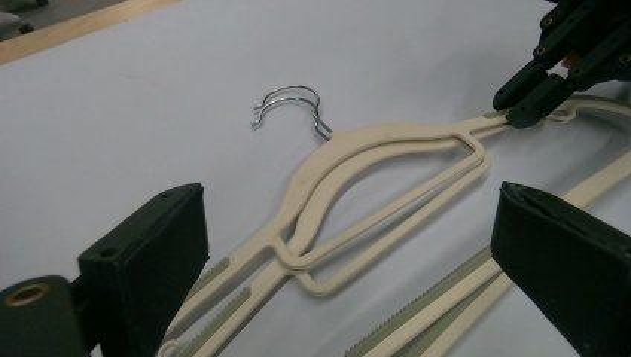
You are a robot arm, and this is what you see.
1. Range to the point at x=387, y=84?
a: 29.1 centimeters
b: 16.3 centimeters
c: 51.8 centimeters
a
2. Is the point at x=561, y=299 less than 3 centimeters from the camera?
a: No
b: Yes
a
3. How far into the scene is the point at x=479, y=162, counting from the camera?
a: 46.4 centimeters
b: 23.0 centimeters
b
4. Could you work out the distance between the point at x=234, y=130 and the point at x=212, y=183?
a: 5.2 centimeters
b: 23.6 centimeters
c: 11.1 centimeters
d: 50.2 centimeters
a
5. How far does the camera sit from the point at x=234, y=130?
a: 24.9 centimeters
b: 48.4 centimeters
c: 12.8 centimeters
a
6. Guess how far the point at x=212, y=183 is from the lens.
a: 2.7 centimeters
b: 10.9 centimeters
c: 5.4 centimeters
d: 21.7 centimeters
d
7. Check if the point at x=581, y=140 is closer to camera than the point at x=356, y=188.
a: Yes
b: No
b
